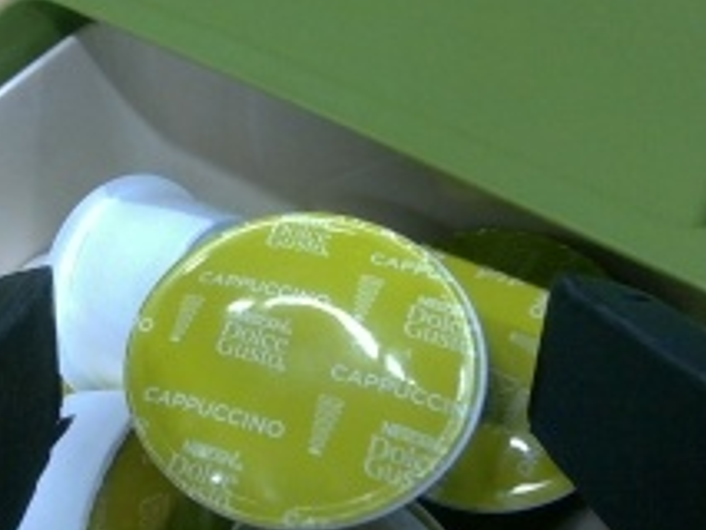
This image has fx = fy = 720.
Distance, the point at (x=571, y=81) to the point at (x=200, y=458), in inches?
My estimate is 3.7 in.

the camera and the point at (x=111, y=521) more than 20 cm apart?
nope

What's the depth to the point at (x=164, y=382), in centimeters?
It's roughly 10.4 cm from the lens.

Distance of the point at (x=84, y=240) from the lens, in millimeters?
Maybe 137 mm.

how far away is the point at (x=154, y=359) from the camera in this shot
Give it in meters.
Its depth is about 0.106 m.

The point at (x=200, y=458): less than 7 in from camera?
yep

